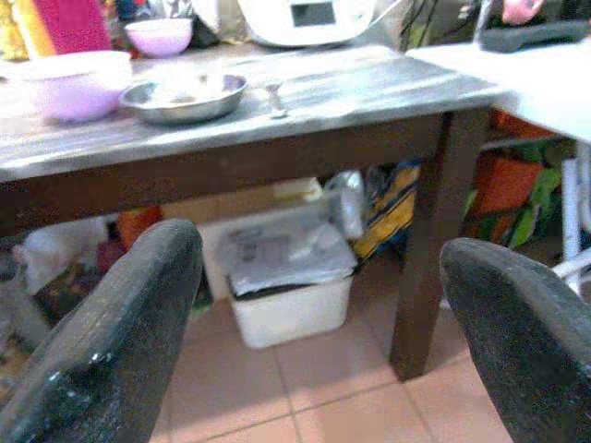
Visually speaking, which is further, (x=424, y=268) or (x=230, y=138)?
(x=424, y=268)

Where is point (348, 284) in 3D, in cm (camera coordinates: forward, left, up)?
(94.2, -12.3, -15.9)

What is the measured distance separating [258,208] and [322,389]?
0.491 m

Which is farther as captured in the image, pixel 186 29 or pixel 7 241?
pixel 7 241

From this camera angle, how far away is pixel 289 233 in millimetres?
981

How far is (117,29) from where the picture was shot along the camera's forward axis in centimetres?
80.2

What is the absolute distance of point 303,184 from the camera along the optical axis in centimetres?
108.4

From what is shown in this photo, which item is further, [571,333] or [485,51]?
[485,51]

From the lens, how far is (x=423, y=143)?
1.783 ft

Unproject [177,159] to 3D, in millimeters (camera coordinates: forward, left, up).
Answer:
(446, 144, 74)

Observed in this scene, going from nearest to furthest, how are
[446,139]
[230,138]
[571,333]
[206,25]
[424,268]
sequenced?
[571,333]
[230,138]
[446,139]
[424,268]
[206,25]

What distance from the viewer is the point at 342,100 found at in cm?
48.3

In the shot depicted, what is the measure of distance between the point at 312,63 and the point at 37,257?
2.683 feet

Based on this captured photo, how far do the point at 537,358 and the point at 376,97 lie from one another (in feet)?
1.509

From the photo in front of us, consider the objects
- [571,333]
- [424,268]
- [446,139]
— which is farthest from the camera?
[424,268]

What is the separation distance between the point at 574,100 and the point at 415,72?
0.214 m

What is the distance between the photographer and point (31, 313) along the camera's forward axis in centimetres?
94.4

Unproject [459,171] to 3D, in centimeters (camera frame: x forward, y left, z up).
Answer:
(57.8, -24.6, 7.7)

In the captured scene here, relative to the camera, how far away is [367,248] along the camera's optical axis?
1.074 metres

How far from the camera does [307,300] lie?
3.053 ft

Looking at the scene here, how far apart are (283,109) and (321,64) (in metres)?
0.254

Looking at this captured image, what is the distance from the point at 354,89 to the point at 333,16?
338 mm

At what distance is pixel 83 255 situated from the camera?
1036 millimetres
